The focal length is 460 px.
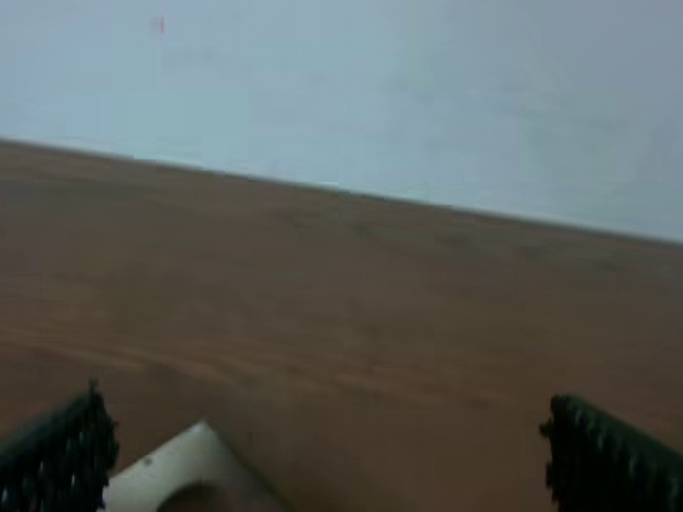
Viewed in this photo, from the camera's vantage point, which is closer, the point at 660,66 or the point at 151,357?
the point at 151,357

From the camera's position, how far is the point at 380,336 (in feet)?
1.248

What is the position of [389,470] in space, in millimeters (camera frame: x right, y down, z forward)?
(29, 128, 276)

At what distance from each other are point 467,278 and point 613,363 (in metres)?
0.152

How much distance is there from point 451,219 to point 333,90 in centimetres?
22.1

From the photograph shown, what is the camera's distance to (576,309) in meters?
0.468

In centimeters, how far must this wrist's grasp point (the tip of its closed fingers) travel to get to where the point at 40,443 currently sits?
5.3

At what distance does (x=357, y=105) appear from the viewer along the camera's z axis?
569 mm

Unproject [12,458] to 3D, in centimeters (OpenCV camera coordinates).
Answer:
(-5.0, 3.1, 6.9)

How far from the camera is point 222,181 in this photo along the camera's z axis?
0.583 meters

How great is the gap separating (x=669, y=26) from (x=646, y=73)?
0.172 ft

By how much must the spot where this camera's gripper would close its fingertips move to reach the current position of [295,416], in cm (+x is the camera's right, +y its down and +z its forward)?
(-2.9, 6.9, 20.2)

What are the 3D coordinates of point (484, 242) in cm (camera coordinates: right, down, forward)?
(17.3, -1.6, 56.0)

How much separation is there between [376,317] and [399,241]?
14.9 centimetres

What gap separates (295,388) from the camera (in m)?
0.317

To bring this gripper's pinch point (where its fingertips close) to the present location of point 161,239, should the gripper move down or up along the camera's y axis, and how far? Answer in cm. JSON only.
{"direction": "up", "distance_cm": 5.0}

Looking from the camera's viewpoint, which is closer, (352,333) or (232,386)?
(232,386)

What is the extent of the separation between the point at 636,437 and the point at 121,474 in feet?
0.807

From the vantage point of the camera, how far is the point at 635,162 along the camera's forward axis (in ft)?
2.028

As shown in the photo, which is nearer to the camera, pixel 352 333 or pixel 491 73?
pixel 352 333

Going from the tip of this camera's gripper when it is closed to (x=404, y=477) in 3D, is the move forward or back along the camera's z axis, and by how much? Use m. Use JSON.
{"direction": "forward", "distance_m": 0.177}

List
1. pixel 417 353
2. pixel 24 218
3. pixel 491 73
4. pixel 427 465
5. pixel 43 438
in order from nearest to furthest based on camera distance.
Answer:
pixel 43 438, pixel 427 465, pixel 417 353, pixel 24 218, pixel 491 73

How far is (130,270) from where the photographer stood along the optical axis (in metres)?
0.397

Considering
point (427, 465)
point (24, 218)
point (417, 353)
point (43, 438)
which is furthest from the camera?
point (24, 218)

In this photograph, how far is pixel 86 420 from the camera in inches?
3.45

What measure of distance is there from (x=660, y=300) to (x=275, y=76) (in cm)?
51.3

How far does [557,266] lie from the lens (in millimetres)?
542
